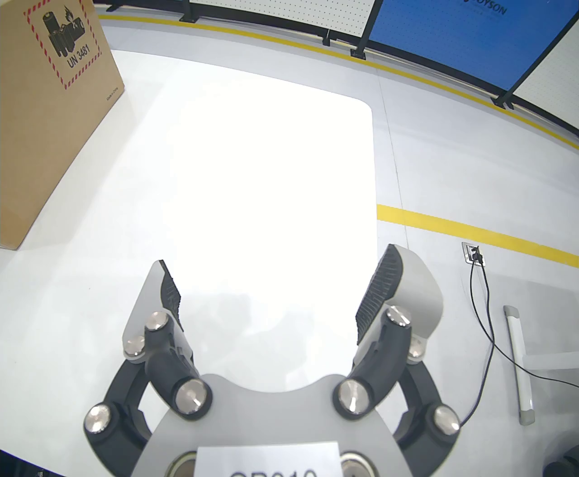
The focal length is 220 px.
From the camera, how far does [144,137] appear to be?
0.301 m

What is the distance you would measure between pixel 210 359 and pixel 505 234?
1.637 meters

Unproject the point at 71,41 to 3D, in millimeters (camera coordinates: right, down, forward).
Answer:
(-248, -240, 221)

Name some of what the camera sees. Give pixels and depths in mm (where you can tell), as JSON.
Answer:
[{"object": "desk", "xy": [249, 180], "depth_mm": 294}, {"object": "box", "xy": [50, 113], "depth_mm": 223}, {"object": "thin black cable", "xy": [488, 294]}]

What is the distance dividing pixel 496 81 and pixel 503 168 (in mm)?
1051

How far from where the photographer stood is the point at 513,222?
47.08 inches

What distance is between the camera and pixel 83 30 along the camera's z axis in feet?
0.757

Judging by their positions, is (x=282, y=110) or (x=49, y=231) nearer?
(x=49, y=231)

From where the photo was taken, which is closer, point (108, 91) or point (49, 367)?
point (49, 367)

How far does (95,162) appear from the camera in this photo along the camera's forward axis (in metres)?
0.274

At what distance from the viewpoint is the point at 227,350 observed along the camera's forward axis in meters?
0.206

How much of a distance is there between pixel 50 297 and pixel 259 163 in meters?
0.275

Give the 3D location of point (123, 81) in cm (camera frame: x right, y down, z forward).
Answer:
(-26.5, -27.2, 34.0)

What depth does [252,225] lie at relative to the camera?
0.875ft

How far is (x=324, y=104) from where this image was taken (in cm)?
39.0

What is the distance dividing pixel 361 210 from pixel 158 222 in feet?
0.846

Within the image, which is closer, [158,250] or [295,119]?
[158,250]

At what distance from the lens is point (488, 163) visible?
56.23 inches
